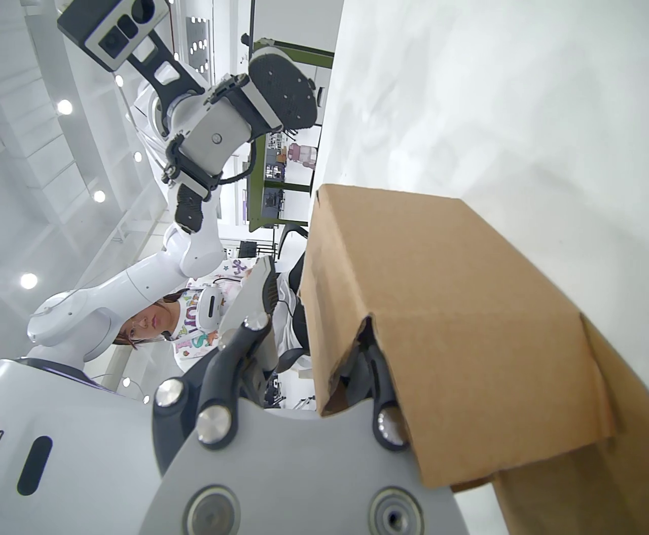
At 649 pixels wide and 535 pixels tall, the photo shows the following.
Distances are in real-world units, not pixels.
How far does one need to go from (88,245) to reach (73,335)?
4.662m

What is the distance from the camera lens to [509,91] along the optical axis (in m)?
0.103

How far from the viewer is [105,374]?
325.0 centimetres

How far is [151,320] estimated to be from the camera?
2.400ft

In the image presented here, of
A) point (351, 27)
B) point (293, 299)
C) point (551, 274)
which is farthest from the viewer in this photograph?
point (293, 299)

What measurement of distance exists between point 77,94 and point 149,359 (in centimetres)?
416.9

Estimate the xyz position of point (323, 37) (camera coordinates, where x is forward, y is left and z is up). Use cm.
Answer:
(97.9, -0.7, 88.6)

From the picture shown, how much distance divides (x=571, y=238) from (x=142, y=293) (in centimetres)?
60.2

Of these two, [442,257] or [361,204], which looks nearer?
[442,257]

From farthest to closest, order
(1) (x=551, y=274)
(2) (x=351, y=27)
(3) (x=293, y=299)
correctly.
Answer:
(3) (x=293, y=299) → (2) (x=351, y=27) → (1) (x=551, y=274)

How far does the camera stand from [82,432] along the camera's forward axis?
0.301 meters

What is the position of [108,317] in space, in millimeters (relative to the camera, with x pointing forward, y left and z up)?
(459, 429, -138)

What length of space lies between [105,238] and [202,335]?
461.0cm

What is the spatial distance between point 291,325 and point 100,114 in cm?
494.0

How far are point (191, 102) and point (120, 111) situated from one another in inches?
212.72

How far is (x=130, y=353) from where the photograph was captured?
3.761 metres

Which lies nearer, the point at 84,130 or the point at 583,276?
the point at 583,276

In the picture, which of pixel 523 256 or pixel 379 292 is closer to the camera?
pixel 379 292

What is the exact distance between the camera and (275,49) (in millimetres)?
154

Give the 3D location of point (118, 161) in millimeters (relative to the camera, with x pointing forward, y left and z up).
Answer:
(3990, 3499, 1513)

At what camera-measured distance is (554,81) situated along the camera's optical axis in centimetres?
8.3

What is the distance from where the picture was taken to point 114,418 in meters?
0.343

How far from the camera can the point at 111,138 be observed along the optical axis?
380.3cm
